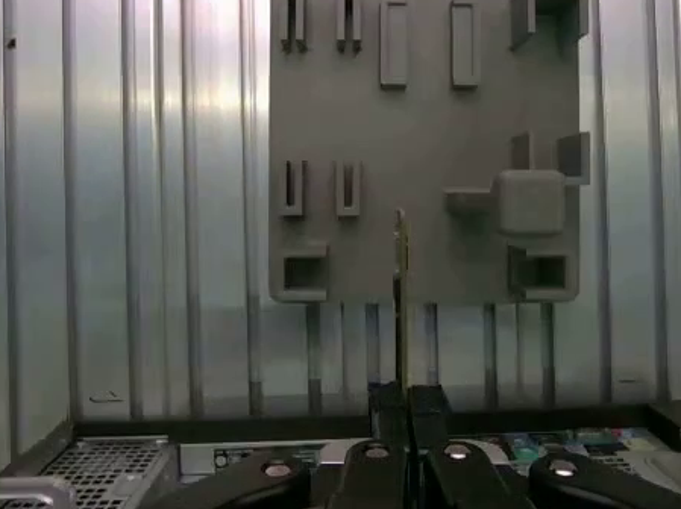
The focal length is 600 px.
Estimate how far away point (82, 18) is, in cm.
40.2
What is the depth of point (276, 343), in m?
0.402
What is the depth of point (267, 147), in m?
0.404
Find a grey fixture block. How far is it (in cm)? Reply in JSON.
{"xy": [417, 123], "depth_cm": 40.0}
